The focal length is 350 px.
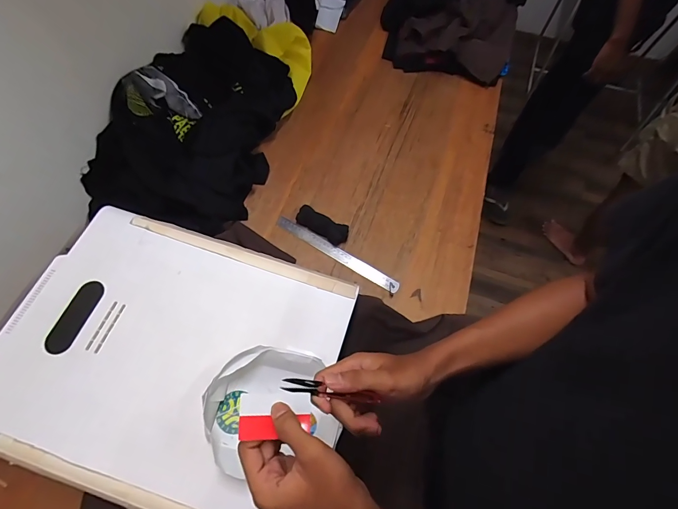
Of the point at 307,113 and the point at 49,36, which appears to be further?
the point at 307,113

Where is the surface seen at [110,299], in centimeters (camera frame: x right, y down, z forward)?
(-37.8, 7.4, 58.3)

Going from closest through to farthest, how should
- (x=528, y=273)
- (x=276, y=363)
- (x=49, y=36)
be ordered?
1. (x=276, y=363)
2. (x=49, y=36)
3. (x=528, y=273)

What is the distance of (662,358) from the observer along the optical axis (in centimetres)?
35.4

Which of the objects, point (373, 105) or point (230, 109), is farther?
point (373, 105)

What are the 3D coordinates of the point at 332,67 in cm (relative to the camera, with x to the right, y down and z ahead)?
(-2.0, -57.4, 108.8)

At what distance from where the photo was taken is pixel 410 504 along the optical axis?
600 millimetres

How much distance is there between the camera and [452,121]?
3.462 ft

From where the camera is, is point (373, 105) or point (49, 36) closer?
point (49, 36)

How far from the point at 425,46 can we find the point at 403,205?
547mm

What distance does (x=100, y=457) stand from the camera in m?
0.49

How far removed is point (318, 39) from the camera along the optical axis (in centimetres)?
113.3

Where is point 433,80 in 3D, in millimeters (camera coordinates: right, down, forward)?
(299, -552, 1120)

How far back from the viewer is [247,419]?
1.071 feet

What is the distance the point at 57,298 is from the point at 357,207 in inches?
24.67

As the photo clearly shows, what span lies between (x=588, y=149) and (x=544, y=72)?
57.4 cm

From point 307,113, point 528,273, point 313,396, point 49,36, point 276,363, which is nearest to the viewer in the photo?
point 313,396

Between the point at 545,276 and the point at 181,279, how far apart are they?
1.68 meters

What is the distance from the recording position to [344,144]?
1.03m

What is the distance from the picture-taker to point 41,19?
0.72m

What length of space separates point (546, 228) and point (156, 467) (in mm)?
1895

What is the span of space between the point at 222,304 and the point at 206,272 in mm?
66

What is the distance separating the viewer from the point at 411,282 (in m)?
0.80
